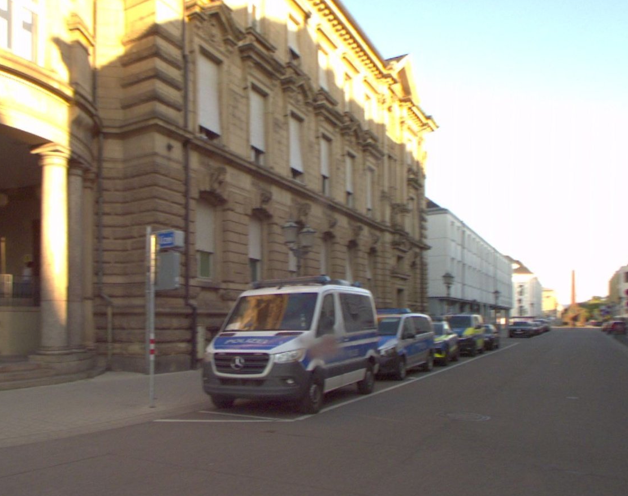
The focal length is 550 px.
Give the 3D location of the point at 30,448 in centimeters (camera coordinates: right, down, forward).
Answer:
(-350, 243, 602)

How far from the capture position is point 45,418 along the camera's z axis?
803cm

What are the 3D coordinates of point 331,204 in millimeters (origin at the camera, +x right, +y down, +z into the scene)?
(602, -2067, 28694)

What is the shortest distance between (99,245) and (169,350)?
3885 millimetres

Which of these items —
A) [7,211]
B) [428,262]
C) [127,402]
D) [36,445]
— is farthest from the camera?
[428,262]

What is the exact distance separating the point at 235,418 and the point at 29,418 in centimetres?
339

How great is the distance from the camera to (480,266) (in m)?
70.1

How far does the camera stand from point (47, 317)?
12.8m

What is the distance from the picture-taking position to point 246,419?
8.54m

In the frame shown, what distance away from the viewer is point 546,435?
26.1ft

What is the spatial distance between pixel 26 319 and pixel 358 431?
12049 mm

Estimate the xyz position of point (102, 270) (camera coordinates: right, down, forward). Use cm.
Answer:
(-639, 60, 1566)

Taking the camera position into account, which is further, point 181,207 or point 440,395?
point 181,207

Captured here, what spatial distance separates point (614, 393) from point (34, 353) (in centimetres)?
1502

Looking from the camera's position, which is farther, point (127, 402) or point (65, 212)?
point (65, 212)

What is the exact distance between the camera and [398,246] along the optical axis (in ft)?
124

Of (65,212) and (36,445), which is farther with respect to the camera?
(65,212)

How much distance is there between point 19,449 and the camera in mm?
6112

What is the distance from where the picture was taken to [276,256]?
23.1m

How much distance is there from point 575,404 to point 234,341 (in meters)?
6.63

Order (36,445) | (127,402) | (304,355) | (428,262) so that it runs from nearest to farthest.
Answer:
1. (36,445)
2. (304,355)
3. (127,402)
4. (428,262)

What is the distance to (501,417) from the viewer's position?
9373 millimetres

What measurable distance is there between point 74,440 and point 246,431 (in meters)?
2.42
